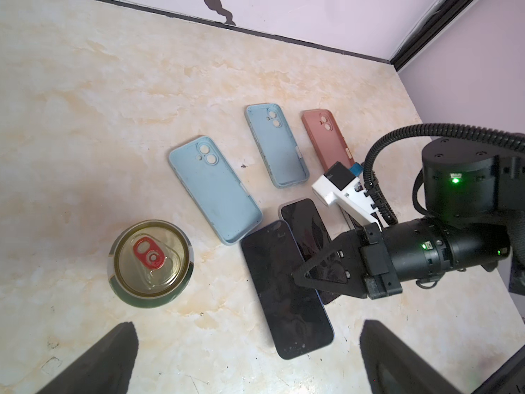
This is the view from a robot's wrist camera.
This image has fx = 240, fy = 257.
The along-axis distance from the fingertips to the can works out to 3.1 inches.
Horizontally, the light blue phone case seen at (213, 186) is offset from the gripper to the left.
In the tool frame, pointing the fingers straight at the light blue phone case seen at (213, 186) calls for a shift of 1.8 inches left and 1.9 inches down.
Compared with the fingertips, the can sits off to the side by 2.8 inches left.
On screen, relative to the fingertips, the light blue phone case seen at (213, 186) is higher.
